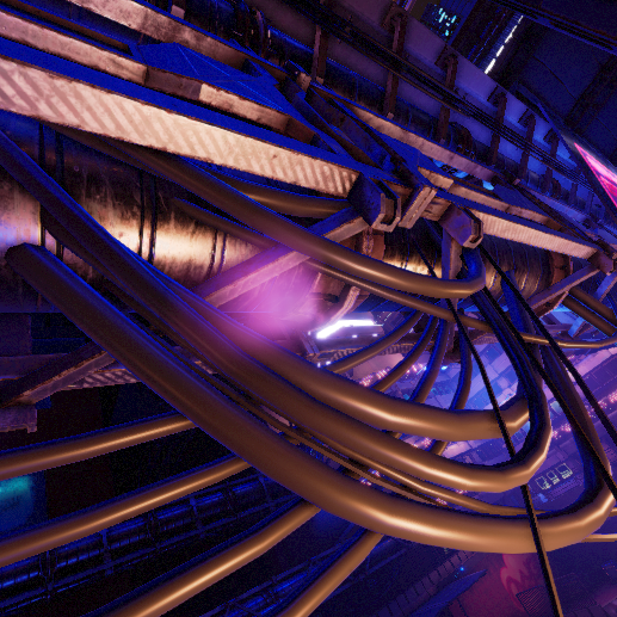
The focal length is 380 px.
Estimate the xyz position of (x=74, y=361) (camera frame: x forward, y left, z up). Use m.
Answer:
(2.40, 1.45, -0.33)

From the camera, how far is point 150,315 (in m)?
2.37

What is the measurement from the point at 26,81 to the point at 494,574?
3619cm

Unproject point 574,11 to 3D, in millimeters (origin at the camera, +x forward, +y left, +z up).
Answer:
(3886, -2703, 3015)

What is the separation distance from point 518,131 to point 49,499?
3692cm

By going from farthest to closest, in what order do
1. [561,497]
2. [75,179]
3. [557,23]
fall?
1. [561,497]
2. [557,23]
3. [75,179]

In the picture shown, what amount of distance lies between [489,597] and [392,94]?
32716 mm

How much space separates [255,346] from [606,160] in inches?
574

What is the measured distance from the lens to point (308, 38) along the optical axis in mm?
6019

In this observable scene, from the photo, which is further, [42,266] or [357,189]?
[357,189]

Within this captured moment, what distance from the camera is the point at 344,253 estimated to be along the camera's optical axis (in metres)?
2.05

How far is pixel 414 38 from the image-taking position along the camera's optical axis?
6683 millimetres

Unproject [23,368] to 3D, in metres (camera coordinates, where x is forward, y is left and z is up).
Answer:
(2.58, 1.90, -0.40)

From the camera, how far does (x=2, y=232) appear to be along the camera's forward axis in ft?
6.59

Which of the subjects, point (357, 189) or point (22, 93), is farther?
point (357, 189)

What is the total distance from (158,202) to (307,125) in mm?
1267

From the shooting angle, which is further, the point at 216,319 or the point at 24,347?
the point at 24,347

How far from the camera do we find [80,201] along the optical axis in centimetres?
217

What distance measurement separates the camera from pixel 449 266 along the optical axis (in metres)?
3.56

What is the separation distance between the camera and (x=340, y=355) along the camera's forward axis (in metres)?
4.35

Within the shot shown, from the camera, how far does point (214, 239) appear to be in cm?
269

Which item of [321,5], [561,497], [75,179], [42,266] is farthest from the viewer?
[561,497]

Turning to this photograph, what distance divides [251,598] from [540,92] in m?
25.7
